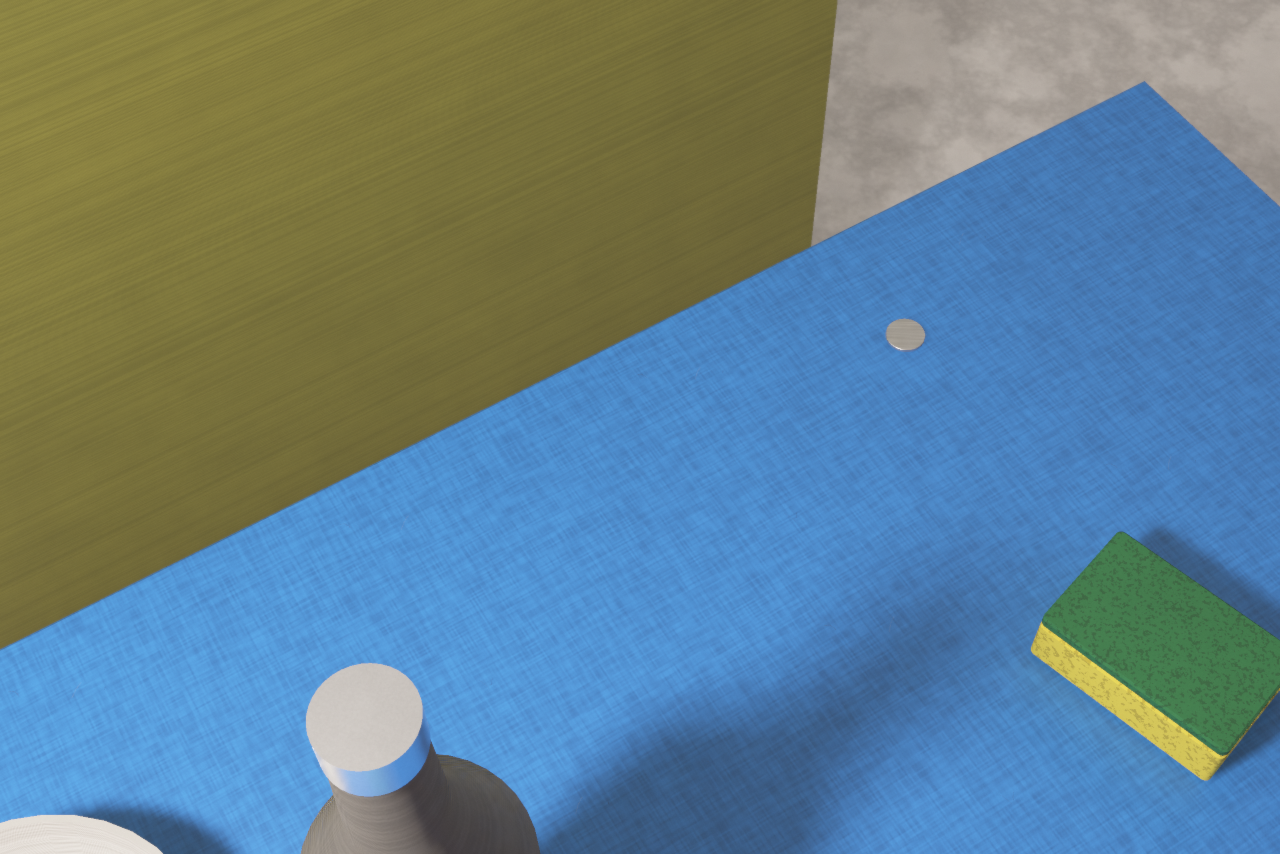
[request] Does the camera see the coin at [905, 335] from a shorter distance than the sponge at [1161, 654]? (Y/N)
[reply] N
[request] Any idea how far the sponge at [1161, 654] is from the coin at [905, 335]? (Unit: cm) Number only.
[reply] 21.8
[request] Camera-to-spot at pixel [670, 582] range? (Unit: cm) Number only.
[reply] 80.0
